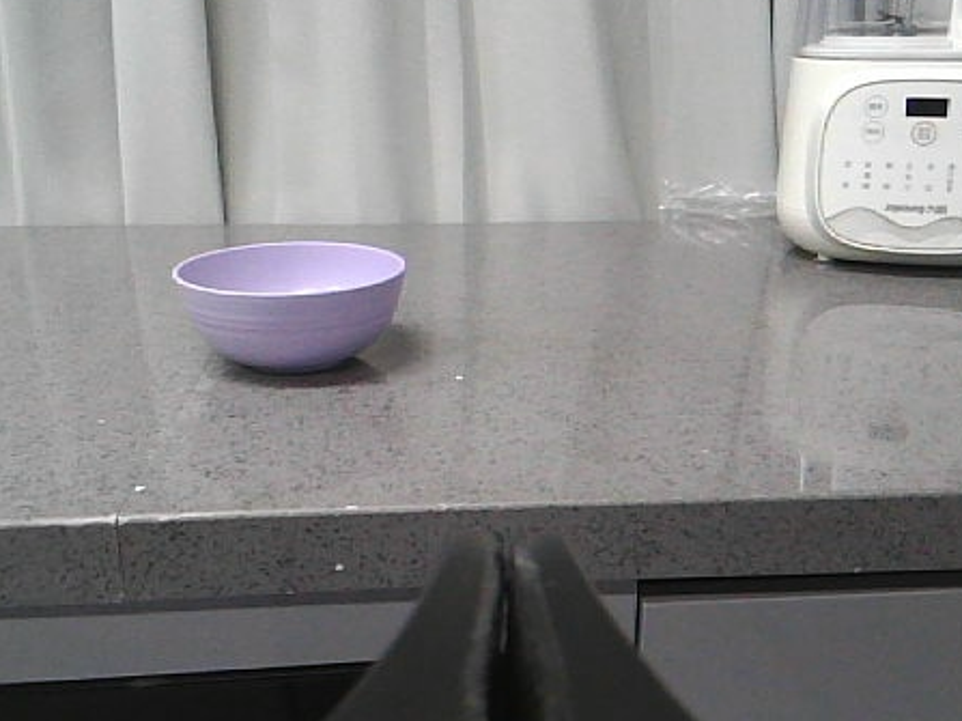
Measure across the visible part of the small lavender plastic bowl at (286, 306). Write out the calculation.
True size ≈ 11.5 cm
Edges: (186, 306), (394, 306)
Size in the image = 394 − 186 = 208 px
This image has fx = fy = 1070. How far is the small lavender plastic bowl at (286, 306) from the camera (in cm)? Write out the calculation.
Depth = focal length × true size ÷ size in the image = 1070 × 11.5 ÷ 208 = 59.2 cm
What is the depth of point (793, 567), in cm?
48.7
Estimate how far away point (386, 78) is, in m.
1.04
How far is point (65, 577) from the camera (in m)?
0.46
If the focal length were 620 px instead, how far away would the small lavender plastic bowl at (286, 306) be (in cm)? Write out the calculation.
Depth = focal length × true size ÷ size in the image = 620 × 11.5 ÷ 208 = 34.3 cm
